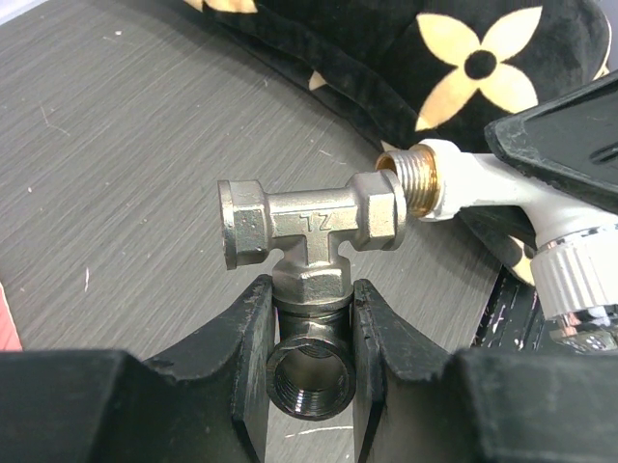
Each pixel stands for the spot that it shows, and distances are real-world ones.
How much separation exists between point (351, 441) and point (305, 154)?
33.3 cm

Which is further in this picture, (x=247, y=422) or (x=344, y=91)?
(x=344, y=91)

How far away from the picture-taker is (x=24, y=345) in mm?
375

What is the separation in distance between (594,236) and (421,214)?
55 millimetres

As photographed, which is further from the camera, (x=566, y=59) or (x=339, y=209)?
(x=566, y=59)

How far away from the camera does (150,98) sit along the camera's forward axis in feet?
1.74

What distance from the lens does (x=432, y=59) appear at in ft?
1.49

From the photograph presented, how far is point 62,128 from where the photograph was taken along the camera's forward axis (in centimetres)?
48.5

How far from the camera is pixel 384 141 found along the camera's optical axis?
1.719ft

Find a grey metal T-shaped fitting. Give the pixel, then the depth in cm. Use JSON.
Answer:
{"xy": [308, 227], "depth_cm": 11.9}

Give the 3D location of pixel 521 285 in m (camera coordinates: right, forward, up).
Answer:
(0.263, 0.507, -0.067)

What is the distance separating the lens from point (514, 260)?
1.499 ft

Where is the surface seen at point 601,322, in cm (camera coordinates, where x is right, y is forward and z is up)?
(8.9, 12.4, -2.8)

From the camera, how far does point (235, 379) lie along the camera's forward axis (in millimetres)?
75

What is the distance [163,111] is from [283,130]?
0.496 ft

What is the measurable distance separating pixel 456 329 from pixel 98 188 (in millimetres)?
427

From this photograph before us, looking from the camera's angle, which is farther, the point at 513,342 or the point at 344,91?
the point at 344,91

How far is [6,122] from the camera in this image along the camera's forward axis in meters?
0.47
